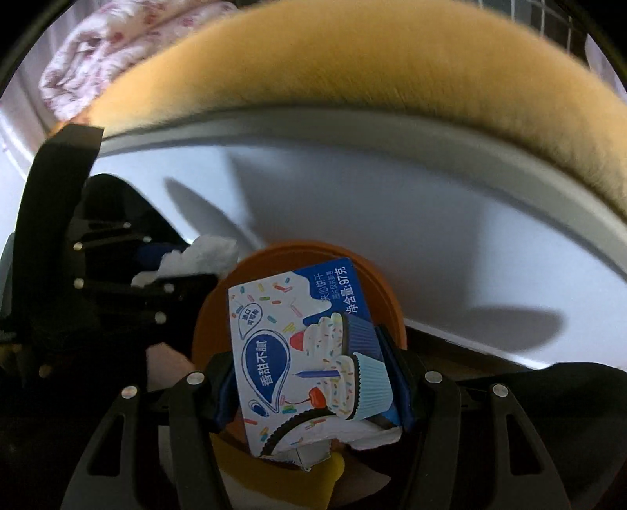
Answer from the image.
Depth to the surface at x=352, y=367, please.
Looks like 7.7 cm.
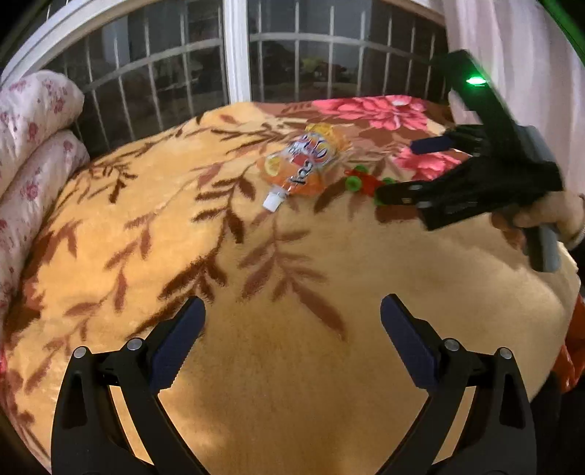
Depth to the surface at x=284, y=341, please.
Looks like 13.4 cm.
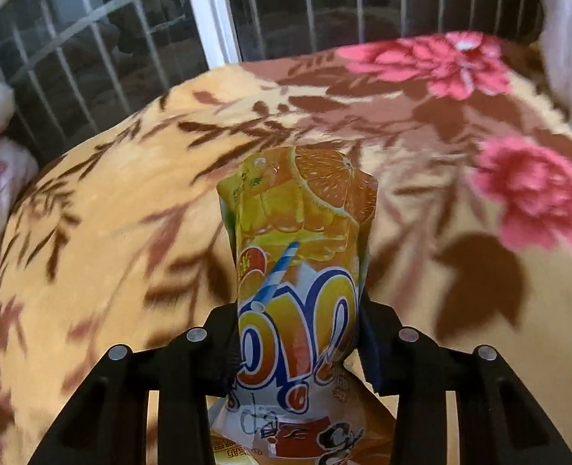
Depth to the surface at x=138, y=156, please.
Looks like 30.2 cm.
